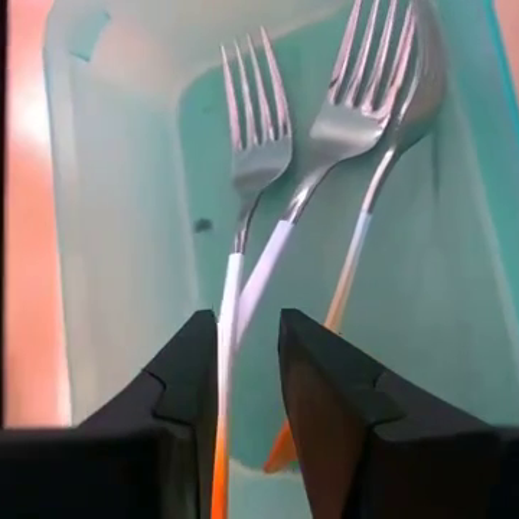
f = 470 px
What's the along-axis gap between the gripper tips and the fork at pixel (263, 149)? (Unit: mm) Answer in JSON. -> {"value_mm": 95}
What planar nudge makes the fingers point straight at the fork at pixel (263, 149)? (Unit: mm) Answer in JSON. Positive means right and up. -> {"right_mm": 15, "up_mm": 31}
